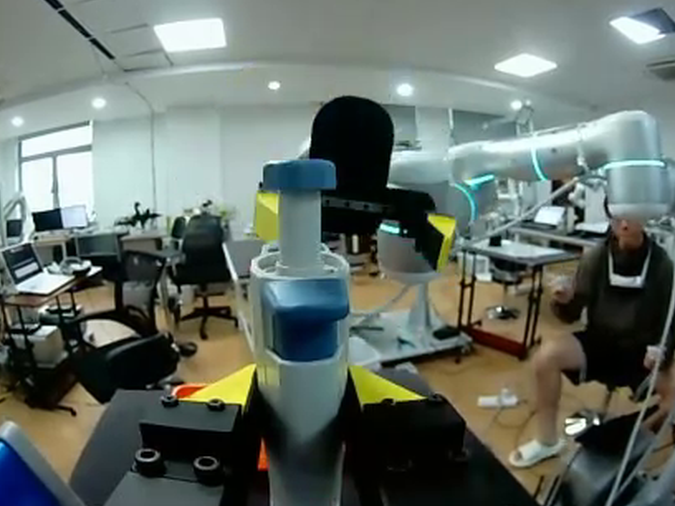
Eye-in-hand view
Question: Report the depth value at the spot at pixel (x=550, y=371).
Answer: 119.3 cm

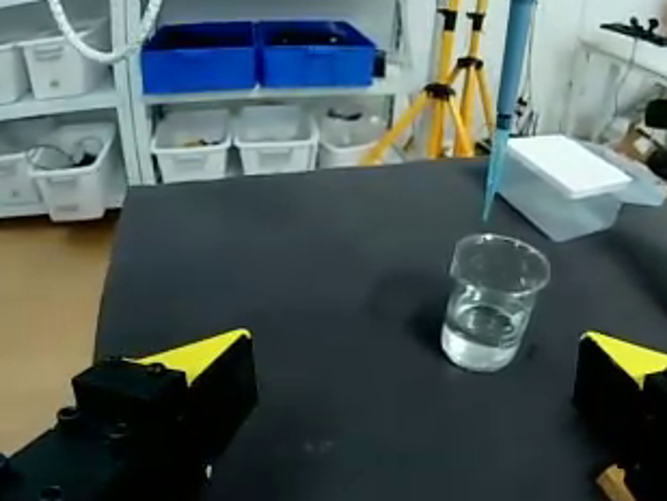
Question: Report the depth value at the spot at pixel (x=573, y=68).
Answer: 239.9 cm

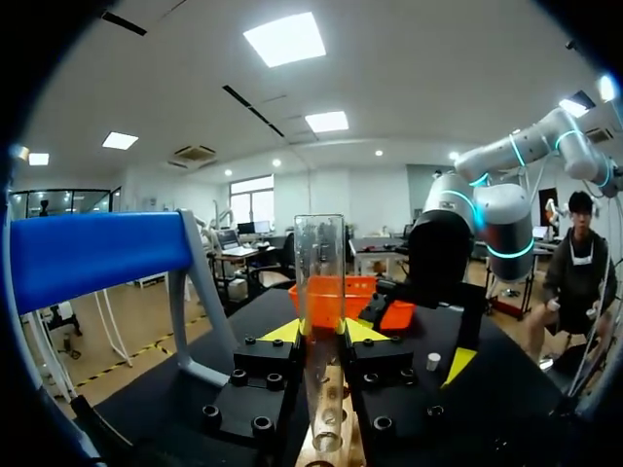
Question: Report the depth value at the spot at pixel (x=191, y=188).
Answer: 462.8 cm

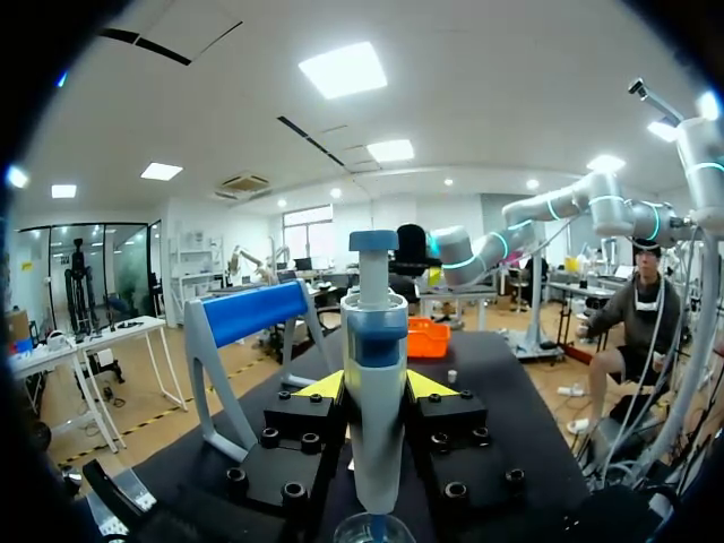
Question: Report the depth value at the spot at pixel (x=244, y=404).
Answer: 44.2 cm

